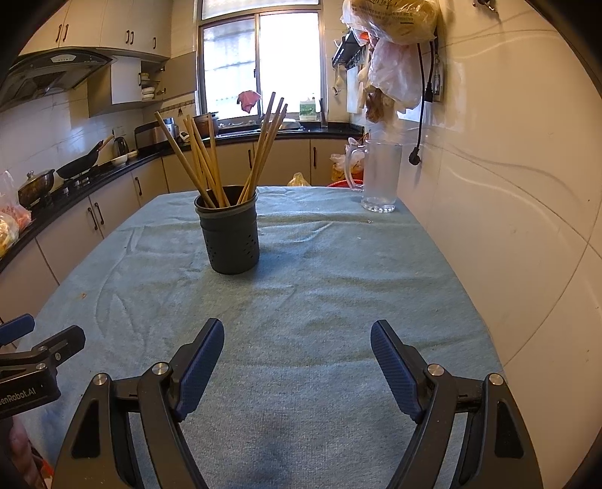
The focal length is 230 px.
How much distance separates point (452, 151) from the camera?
41.2 centimetres

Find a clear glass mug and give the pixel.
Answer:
[377,176]

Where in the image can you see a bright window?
(259,64)

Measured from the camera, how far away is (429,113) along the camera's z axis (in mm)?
473

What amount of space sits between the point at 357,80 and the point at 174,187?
1.516m

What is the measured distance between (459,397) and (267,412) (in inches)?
6.01

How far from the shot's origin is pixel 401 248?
1.153 feet

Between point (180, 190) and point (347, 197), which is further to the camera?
point (180, 190)

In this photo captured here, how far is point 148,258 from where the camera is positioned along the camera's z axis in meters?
0.341

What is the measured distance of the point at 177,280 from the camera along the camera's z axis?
0.970 feet

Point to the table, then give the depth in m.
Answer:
(339,301), 0.264 m

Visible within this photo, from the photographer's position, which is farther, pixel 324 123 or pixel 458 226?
pixel 324 123

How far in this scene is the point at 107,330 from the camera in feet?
0.695

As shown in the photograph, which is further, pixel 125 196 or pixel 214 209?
pixel 125 196

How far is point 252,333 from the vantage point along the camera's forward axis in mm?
229

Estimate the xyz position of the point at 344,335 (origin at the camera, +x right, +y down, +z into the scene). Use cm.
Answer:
(4.8, 7.7, 22.4)

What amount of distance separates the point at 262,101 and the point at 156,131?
94.1 cm

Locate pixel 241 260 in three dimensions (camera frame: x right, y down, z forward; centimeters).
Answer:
(-7.3, 0.2, 30.0)

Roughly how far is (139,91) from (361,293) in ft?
6.979

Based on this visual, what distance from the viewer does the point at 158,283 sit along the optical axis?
290 mm

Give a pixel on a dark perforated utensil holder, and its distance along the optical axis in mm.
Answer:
(230, 240), 276 mm
